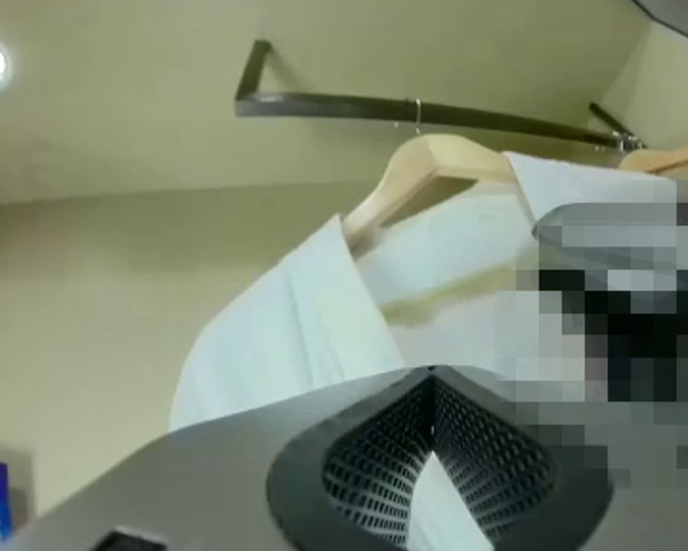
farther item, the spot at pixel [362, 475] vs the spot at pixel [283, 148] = the spot at pixel [283, 148]
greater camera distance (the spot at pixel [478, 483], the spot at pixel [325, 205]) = the spot at pixel [325, 205]
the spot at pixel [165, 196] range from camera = 57.4 cm
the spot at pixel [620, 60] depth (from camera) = 35.6 cm
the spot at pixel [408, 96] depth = 46.4 cm
